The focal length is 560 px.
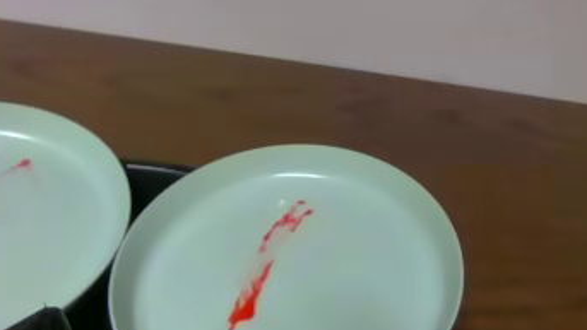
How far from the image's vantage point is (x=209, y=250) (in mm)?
320

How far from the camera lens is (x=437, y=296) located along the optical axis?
28.3 centimetres

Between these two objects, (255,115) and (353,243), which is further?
(255,115)

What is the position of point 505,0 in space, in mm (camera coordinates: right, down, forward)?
(214, -165, 537)

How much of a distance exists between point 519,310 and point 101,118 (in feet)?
1.143

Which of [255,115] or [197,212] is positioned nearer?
[197,212]

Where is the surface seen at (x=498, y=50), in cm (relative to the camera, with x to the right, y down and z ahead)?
(21.7, -12.1, 56.6)

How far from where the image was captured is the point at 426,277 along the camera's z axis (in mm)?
296

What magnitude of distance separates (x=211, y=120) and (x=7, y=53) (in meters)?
0.230

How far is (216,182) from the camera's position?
34.9 centimetres

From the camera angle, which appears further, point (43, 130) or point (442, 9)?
point (442, 9)

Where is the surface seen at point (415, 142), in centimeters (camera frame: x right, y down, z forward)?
(10.8, -2.0, 48.2)

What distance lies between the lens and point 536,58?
0.566 metres

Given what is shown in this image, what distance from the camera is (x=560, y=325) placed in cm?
32.1

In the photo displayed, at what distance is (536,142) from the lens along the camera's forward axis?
1.646 ft

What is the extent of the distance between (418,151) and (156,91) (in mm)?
243

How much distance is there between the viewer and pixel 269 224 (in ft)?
1.096

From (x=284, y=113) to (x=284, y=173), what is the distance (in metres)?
0.150

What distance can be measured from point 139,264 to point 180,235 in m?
0.031

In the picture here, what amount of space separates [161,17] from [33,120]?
0.837 ft

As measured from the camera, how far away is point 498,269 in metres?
0.357
